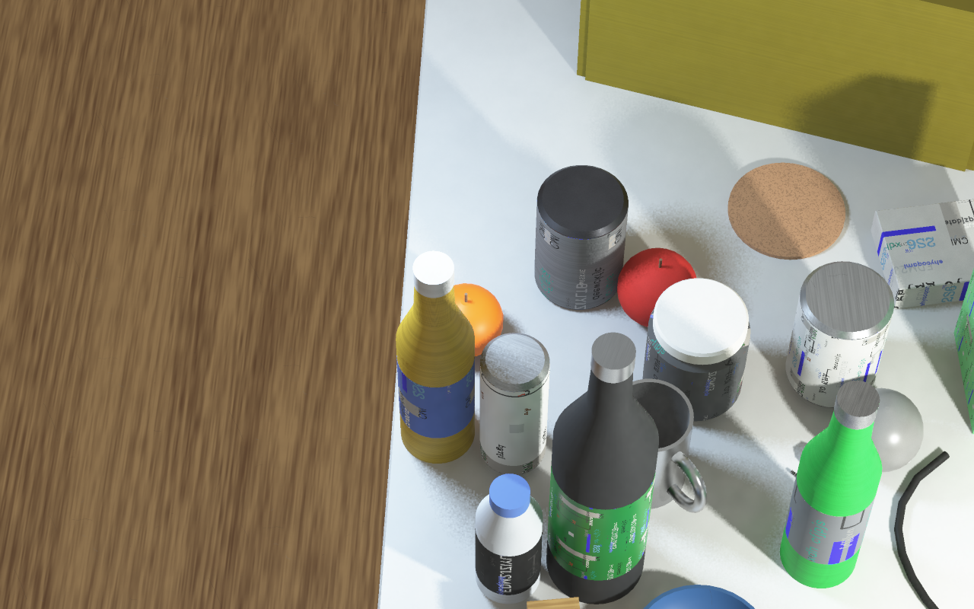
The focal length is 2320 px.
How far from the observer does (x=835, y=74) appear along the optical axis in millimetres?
1976

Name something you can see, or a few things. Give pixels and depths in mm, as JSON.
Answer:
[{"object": "coaster", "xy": [786, 211], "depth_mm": 1998}, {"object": "bottle", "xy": [834, 492], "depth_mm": 1682}]

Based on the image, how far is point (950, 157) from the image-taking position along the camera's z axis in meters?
2.02

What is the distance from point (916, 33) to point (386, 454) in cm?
105.0

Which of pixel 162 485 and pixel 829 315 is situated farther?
pixel 162 485

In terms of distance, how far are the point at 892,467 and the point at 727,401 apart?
141 millimetres

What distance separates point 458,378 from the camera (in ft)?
5.79

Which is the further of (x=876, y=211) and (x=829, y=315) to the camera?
(x=876, y=211)

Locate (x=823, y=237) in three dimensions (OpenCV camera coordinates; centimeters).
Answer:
(28.7, -5.7, 198.2)

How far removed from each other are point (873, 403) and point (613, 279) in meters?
0.36

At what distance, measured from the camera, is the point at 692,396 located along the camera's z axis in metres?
1.85

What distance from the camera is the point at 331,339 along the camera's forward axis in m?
2.85

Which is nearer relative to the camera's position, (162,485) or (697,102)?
(697,102)

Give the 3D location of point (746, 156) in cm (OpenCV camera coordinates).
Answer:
(22.7, -13.0, 203.6)

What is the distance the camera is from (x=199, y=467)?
2743 millimetres

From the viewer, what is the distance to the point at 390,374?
9.240 ft

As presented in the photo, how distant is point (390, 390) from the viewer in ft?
9.20

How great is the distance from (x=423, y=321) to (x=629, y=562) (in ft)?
0.79
